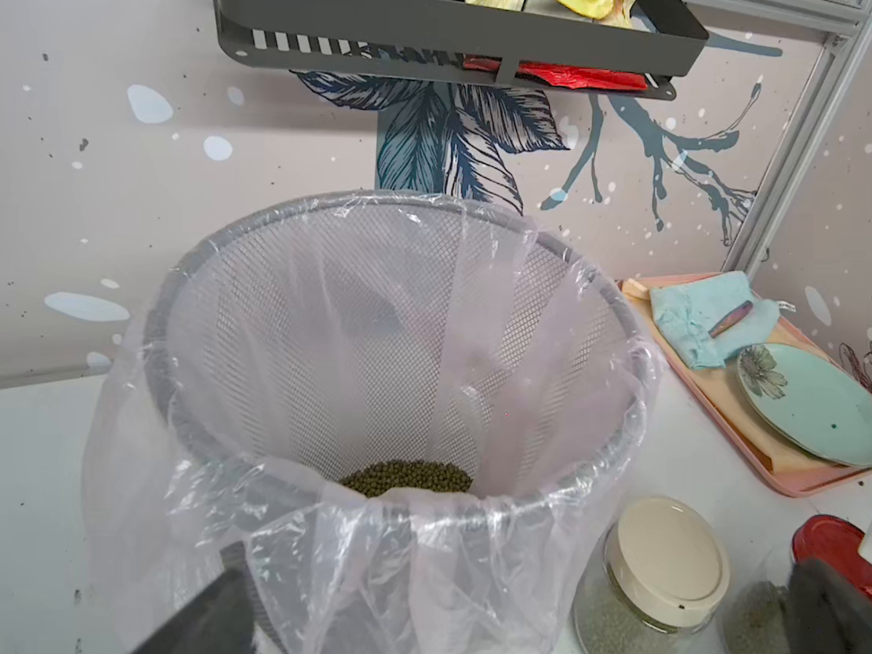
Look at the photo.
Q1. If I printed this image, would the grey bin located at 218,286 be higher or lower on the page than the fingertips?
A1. higher

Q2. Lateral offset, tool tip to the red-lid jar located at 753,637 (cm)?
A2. 18.4 cm to the right

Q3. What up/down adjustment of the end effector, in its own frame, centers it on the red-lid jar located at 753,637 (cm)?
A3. 31.3 cm down

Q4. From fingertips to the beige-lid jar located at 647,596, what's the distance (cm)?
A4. ~29.2 cm

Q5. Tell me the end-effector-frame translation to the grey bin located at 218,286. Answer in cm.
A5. 14.9 cm to the left, 3.2 cm down and 17.9 cm forward

